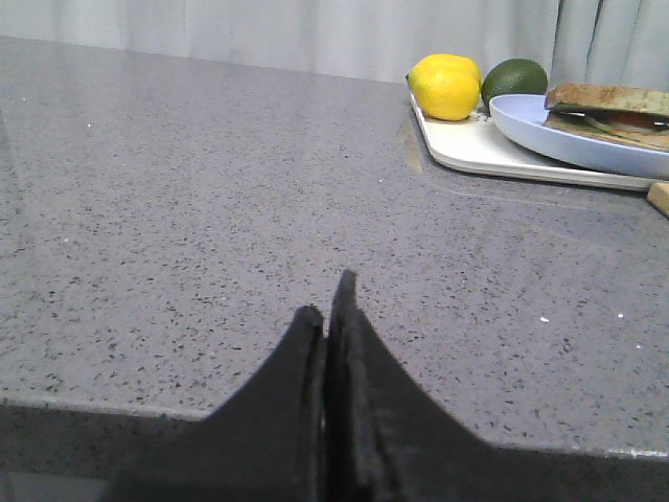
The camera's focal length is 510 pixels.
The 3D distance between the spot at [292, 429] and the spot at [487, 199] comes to 351 mm.
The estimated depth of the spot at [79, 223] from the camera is 295 mm.
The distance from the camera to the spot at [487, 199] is 392 mm.
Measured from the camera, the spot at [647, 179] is 425 mm away.
